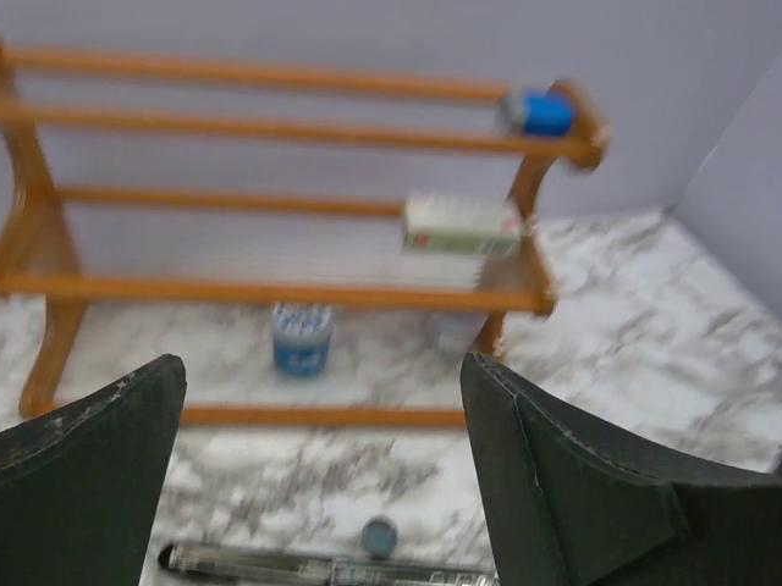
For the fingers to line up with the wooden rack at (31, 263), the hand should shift 28.5 cm to the left.
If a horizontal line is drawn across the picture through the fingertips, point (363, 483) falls below it.
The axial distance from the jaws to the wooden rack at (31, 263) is 25.7 cm.
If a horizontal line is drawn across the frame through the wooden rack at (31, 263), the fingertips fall below it.
